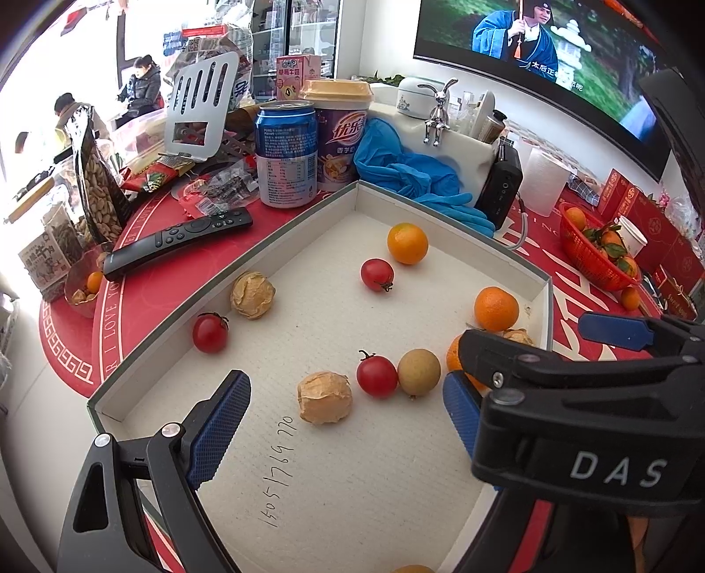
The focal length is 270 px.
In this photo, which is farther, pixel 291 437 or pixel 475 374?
pixel 291 437

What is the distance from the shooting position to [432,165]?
265mm

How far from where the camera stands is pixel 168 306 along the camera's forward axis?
18.2cm

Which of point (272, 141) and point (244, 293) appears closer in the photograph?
point (244, 293)

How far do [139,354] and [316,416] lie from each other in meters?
0.107

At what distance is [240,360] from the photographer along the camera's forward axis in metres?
0.157

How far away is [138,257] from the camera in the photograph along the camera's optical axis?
0.191m

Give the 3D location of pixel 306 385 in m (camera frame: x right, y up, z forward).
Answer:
(-0.019, -0.042, 0.130)

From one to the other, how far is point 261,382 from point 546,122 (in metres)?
2.004

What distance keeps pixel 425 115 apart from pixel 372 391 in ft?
0.922

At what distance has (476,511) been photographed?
103 millimetres

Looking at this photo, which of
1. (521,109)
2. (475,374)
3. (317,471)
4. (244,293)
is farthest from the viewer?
(521,109)

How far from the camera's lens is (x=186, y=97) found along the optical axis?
0.755 ft

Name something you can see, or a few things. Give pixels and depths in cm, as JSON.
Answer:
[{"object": "tray", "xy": [450, 229], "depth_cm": 22.8}]

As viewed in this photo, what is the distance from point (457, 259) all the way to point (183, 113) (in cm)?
37.8

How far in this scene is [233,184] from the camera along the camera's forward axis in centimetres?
27.1

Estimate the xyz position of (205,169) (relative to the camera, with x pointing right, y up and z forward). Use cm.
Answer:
(-20.4, 19.3, 32.4)

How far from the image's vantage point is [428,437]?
135mm
